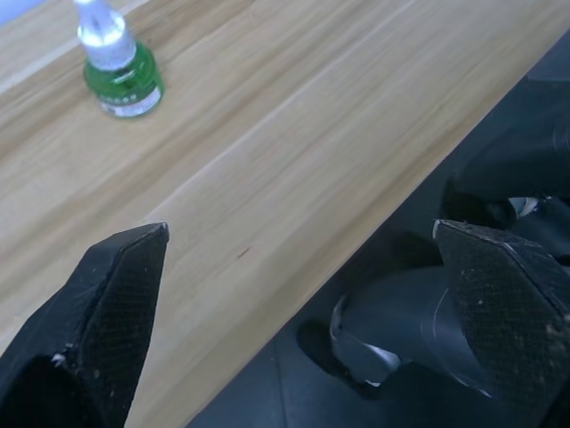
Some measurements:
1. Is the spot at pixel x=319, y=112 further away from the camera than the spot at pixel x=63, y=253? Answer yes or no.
yes
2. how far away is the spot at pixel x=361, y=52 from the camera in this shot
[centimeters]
about 27.3 centimetres
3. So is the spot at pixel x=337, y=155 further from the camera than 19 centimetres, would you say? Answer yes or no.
yes
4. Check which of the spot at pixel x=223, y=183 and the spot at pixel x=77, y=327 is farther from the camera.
the spot at pixel x=223, y=183
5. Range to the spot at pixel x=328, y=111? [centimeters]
about 25.5 centimetres
